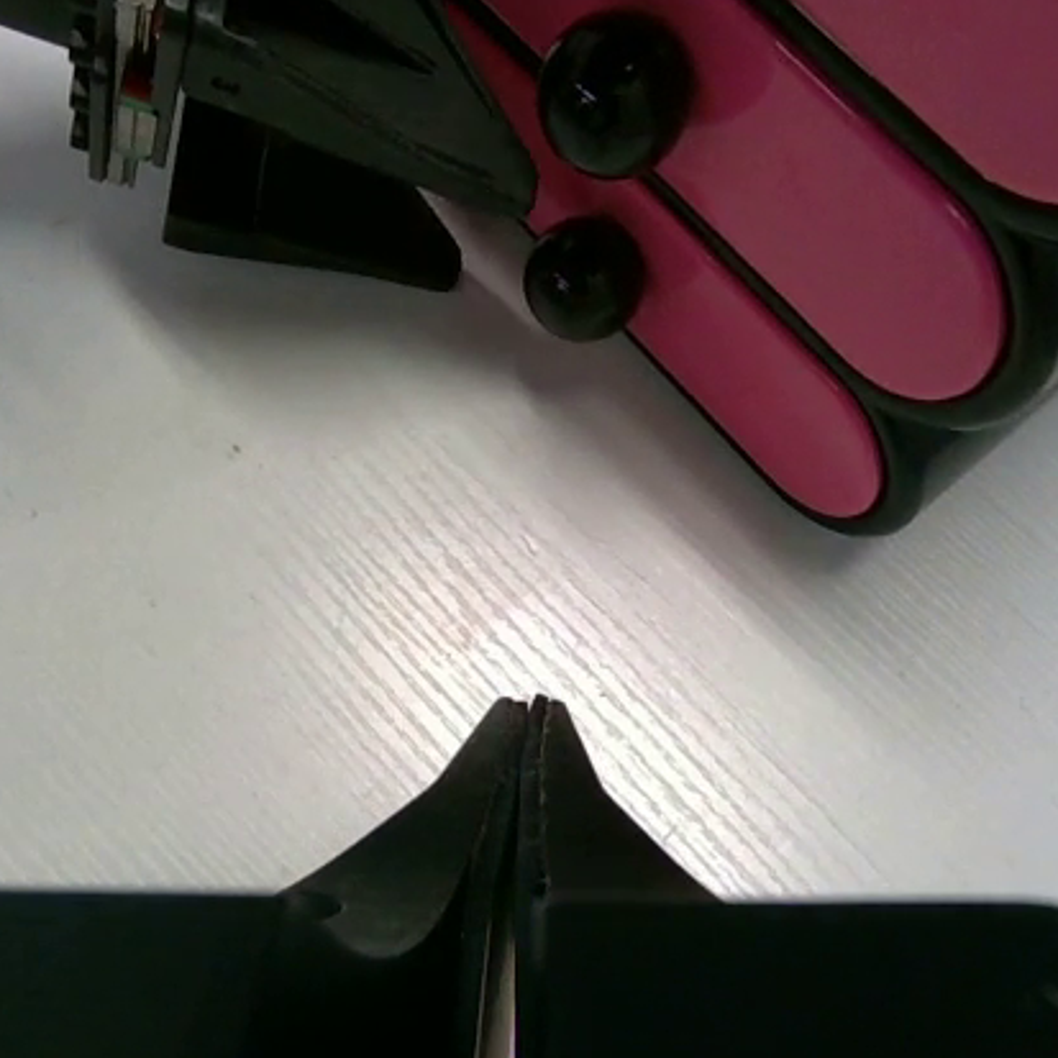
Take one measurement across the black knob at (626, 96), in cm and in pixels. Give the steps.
Real span ≈ 3.0 cm
Edges: (539, 96), (690, 96)
Apparent span = 690 - 539 = 151 px
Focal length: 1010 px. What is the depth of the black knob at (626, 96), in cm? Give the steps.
Distance from the camera = focal length * real span / apparent span = 1010 * 3.0 / 151 = 20.1 cm
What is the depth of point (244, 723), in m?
0.24
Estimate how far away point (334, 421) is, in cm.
27.3
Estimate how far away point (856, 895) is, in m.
0.24
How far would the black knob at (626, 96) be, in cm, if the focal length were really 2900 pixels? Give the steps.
Distance from the camera = focal length * real span / apparent span = 2900 * 3.0 / 151 = 57.6 cm
